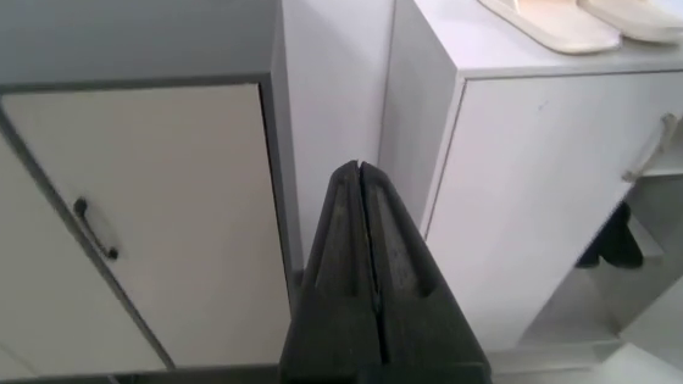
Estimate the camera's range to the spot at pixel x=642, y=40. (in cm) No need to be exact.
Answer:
Approximately 37cm.
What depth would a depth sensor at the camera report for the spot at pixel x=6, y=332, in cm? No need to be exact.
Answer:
Approximately 60cm.
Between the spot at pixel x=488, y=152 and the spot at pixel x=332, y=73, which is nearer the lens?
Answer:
The spot at pixel x=488, y=152.
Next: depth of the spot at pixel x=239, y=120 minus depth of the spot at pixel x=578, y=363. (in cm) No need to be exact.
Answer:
Approximately -52cm.
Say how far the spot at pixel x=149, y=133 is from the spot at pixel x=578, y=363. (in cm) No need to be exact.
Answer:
Approximately 98cm.
